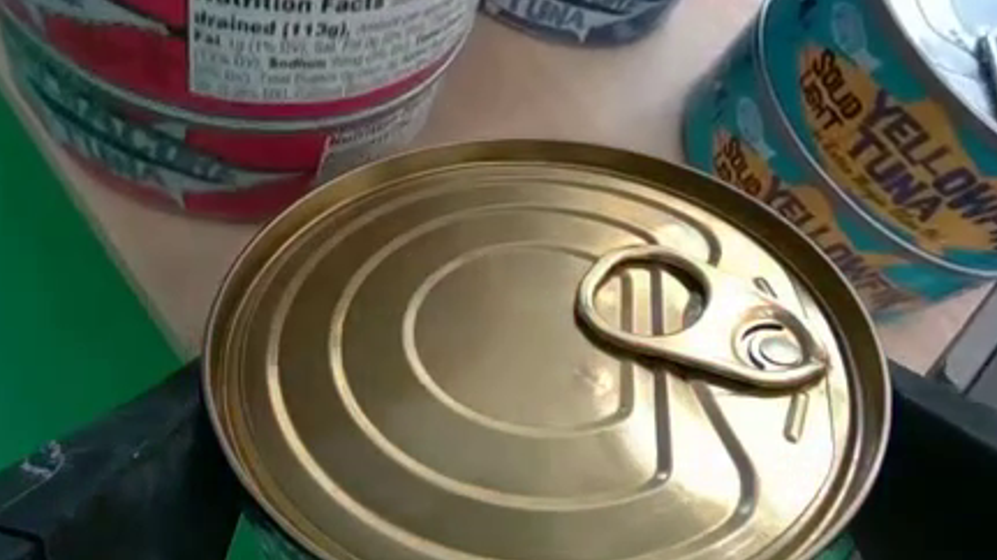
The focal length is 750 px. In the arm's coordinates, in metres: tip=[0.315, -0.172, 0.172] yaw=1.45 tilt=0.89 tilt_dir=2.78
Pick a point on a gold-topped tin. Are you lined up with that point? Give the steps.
Gold-topped tin: at (549, 369)
Where the gripper would land if lowered straight down: (553, 392)
Offset right in the image ≈ -0.008 m
Offset up in the image ≈ -0.004 m
Image right, in the arm's axes = (cos(yaw), sin(yaw)) = (cos(1.45), sin(1.45)) = (0.121, 0.993)
Image up, in the arm's axes = (-sin(yaw), cos(yaw)) = (-0.993, 0.121)
Move = offset right × image right + offset up × image up = -0.008 × (0.121, 0.993) + (-0.004) × (-0.993, 0.121) = (0.003, -0.008) m
Target = tip + move = (0.315, -0.172) + (0.003, -0.008) = (0.318, -0.180) m
Length of the move = √(0.003² + (-0.008)²) = 0.009 m
Lined up (within 0.02 m)? 0.009 < 0.02, so yes
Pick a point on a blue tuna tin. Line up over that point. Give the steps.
Blue tuna tin: at (944, 79)
Where the gripper would land if lowered straight down: (553, 392)
Offset right in the image ≈ 0.062 m
Offset up in the image ≈ 0.052 m
Image right, in the arm's axes = (cos(yaw), sin(yaw)) = (cos(1.45), sin(1.45)) = (0.121, 0.993)
Image up, in the arm's axes = (-sin(yaw), cos(yaw)) = (-0.993, 0.121)
Move = offset right × image right + offset up × image up = 0.062 × (0.121, 0.993) + 0.052 × (-0.993, 0.121) = (-0.044, 0.068) m
Target = tip + move = (0.315, -0.172) + (-0.044, 0.068) = (0.271, -0.104) m
Length of the move = √((-0.044)² + 0.068²) = 0.081 m
Lined up before the move (within 0.02 m)? 0.081 ≥ 0.02, so no
